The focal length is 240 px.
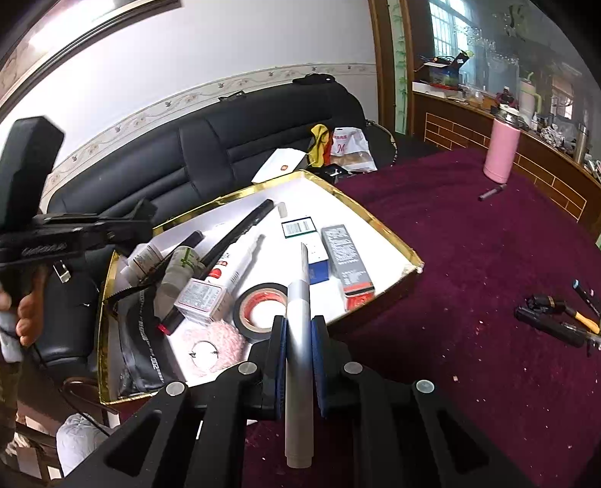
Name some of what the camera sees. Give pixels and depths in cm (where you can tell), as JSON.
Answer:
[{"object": "dark red tablecloth", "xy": [471, 265], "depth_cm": 23.7}, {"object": "small pen", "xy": [492, 193], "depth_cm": 34.3}, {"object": "pink bottle", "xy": [502, 150]}, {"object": "grey marker pen", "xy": [299, 326], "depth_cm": 11.2}]

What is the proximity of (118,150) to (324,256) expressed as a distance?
120.5 cm

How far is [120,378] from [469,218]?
0.501 meters

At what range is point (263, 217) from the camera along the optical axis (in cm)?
32.8

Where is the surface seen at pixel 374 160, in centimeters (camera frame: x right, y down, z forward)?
(36.5, -41.9, 107.7)

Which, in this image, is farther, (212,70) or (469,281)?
(212,70)

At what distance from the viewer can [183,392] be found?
59mm

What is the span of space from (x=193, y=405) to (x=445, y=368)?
0.203 meters

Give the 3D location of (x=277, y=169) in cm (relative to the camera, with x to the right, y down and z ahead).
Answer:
(-10.2, -33.2, 100.9)

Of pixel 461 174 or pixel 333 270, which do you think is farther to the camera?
pixel 461 174

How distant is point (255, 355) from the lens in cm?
8.7

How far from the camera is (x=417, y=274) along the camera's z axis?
195 mm

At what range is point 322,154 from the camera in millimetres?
1142

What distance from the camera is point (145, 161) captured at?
2.749 feet

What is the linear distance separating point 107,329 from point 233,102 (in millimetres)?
1148

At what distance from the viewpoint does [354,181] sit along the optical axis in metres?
0.393

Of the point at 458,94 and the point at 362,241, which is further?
the point at 458,94

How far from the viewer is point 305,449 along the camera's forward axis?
0.071 meters
